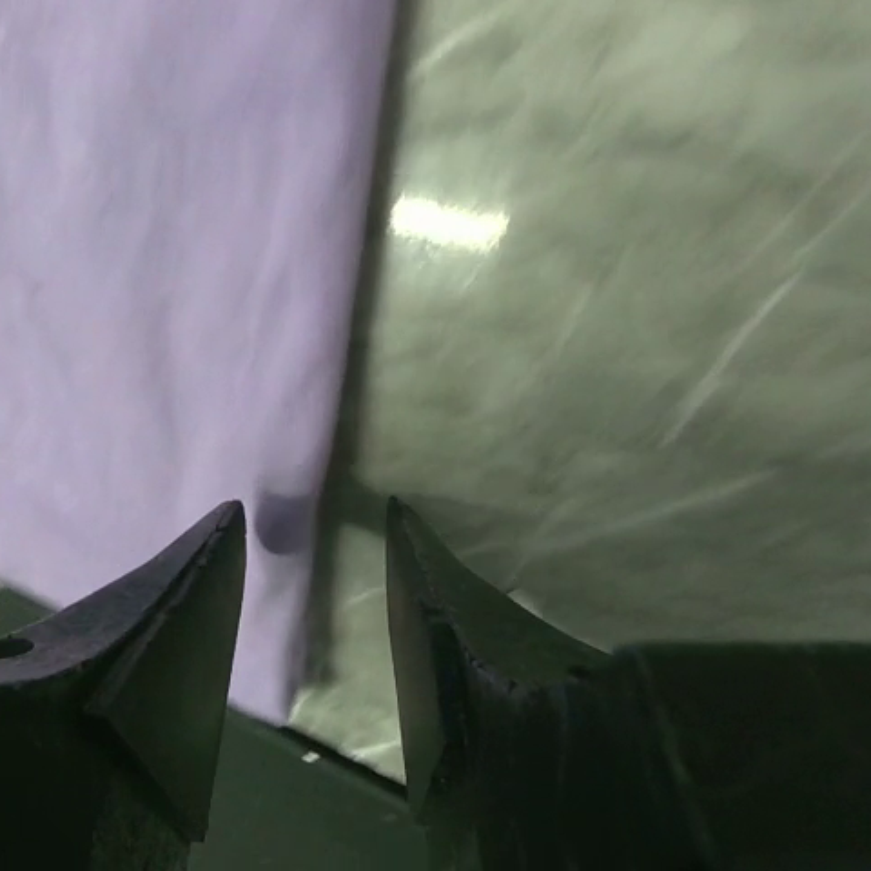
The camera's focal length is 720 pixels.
Q: Please find the distance between the lavender cloth at (53, 231) and the gripper's fingertips. Tell me briefly.
A: Measured from the fingertips, the lavender cloth at (53, 231) is 3.4 inches away.
